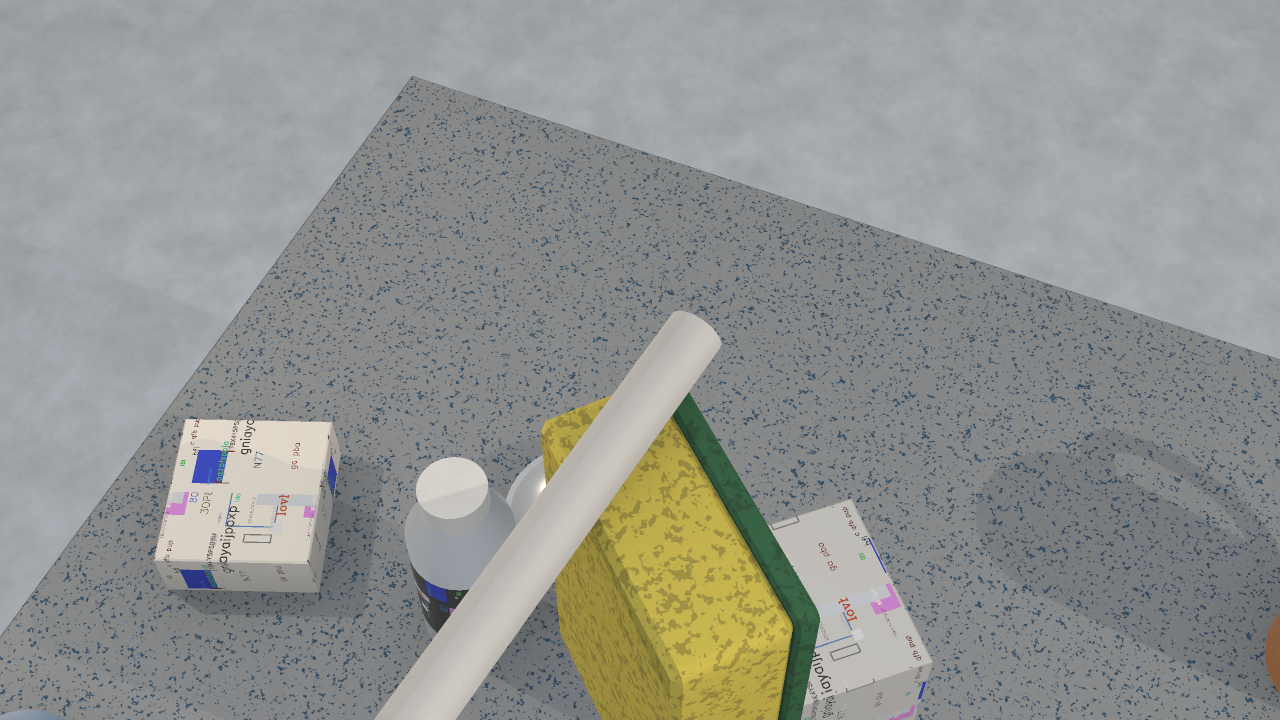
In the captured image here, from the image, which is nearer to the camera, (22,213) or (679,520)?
(679,520)

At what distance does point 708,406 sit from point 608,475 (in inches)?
19.26

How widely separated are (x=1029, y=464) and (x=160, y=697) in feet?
1.41

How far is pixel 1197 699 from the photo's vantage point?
74.8cm

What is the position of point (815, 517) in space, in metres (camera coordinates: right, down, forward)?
(0.062, 0.056, 0.583)

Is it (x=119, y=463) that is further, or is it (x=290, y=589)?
(x=119, y=463)

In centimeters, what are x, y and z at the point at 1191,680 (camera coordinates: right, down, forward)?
(25.2, 14.7, 75.4)

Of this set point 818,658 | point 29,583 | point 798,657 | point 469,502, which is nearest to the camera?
point 798,657

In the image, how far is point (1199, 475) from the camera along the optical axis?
0.82m

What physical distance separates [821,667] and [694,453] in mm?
202

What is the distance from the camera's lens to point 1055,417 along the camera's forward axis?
83.8 cm

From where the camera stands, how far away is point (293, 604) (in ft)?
2.56

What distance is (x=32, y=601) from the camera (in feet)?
2.56

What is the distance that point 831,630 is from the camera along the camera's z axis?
1.831 ft

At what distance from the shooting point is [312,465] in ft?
2.59

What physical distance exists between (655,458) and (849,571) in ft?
0.72

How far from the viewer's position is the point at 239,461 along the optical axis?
79.0 cm
